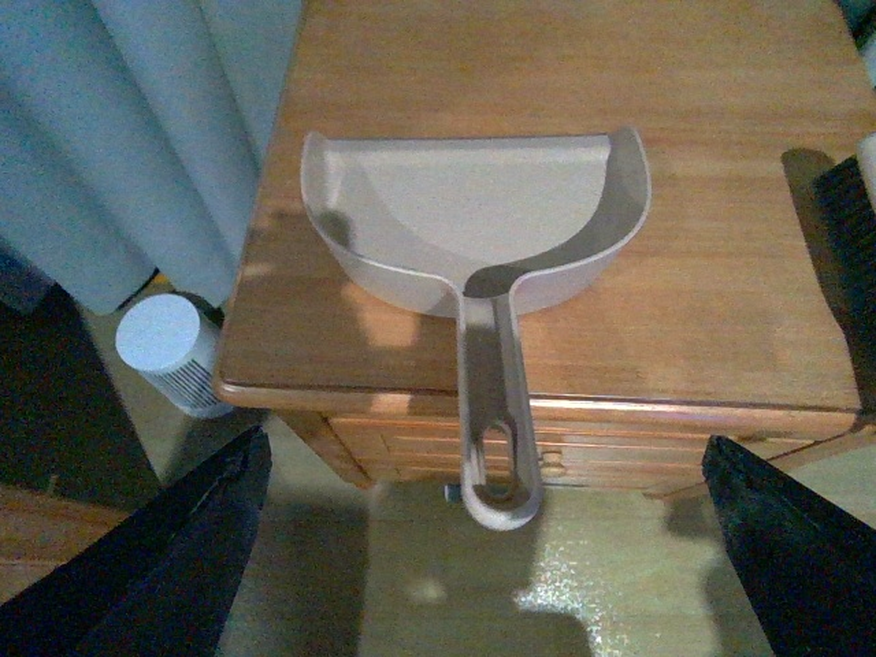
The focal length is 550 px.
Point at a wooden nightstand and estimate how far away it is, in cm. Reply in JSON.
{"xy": [739, 315], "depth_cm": 34.3}
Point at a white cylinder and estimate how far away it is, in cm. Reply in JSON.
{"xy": [171, 349], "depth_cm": 67.1}
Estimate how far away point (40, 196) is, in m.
0.627
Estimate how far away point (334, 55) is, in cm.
45.8
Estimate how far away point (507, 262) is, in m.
0.367
